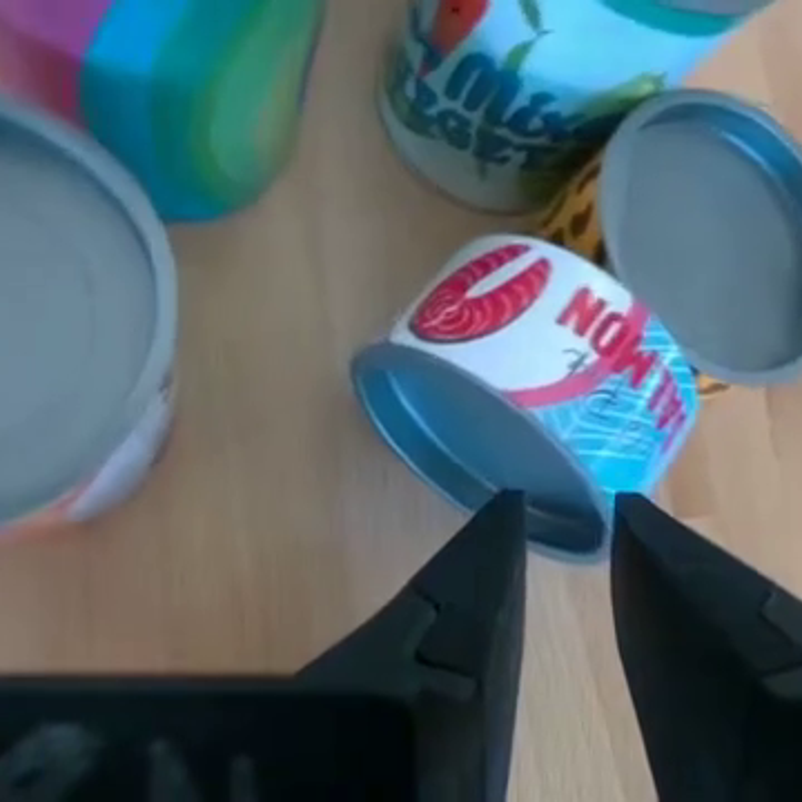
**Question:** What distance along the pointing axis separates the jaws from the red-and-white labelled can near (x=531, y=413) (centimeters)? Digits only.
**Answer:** 1

